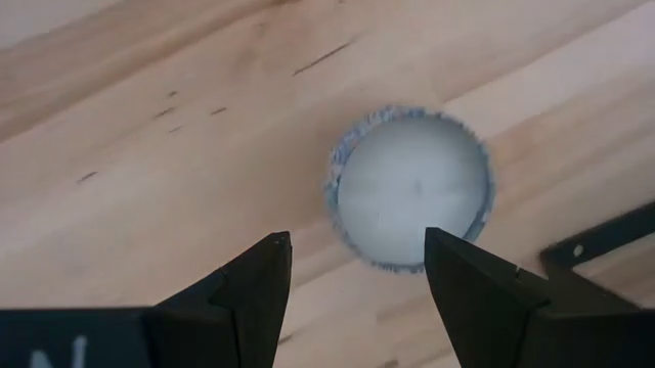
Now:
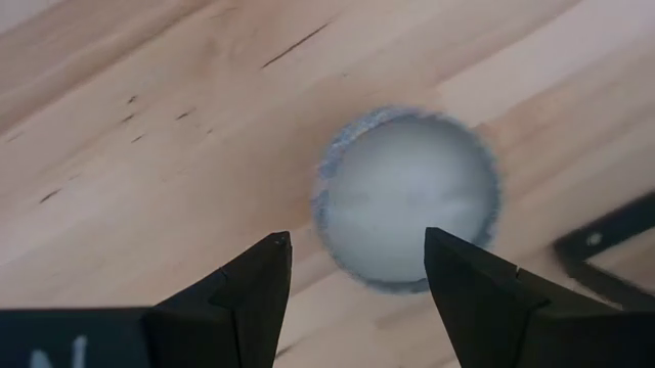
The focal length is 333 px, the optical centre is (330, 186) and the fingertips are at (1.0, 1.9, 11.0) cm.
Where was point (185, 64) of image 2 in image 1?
[223, 67]
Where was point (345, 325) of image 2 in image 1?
[346, 317]
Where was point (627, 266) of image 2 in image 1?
[608, 275]
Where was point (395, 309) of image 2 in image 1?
[398, 301]
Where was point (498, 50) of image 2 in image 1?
[505, 74]
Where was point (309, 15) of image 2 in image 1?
[339, 32]
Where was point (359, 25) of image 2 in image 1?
[381, 43]
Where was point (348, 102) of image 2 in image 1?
[364, 111]
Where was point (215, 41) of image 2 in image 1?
[251, 48]
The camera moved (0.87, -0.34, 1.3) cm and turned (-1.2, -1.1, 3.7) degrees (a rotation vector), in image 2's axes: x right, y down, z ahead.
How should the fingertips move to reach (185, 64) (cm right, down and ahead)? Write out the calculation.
Match in image 1: (223, 67)
Lens distortion: small
With the camera's turn undone = (223, 67) rotated by (1.2, 1.1, -3.7) degrees = (222, 67)
Shift in x = 222 - 185 = 37 px
Pixels from centre = 222 - 330 = -108 px
Depth = (focal length × move right - pixels from centre × move ahead) / shift = (333 × 0.87 - (-108) × 1.3) / 37 = (289.71 - (-140.4)) / 37 = 430.11 / 37 = 11.6 cm
Right of the camera = (x - centre x) × depth / focal length = (185 - 330) × 11.6 / 333 = -5.1 cm
Down from the camera = (y - centre y) × depth / focal length = (64 - 186) × 11.6 / 333 = -4.2 cm
Offset = (right, down, depth) - fingertips = (-5.1, -4.2, 11.6) - (1.0, 1.9, 11.0) = (-6.1, -6.1, 0.6) cm
Between the fingers? no
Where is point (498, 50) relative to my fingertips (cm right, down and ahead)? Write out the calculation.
Match in image 1: (505, 74)
Lens distortion: small
With the camera's turn undone = (505, 74) rotated by (1.2, 1.1, -3.7) degrees = (507, 53)
Shift in x = 507 - 498 = 9 px, too small to triangulate
Depth by eye ≈ 12.9 cm
Right of the camera ≈ 6.6 cm
Down from the camera ≈ -5.4 cm
Offset = (right, down, depth) - fingertips = (6.6, -5.4, 12.9) - (1.0, 1.9, 11.0) = (5.6, -7.3, 1.9) cm
Between the fingers? no
